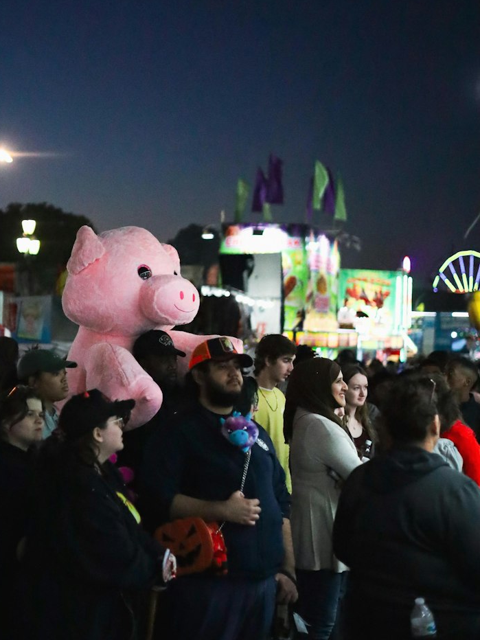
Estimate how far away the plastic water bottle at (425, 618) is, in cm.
322.1
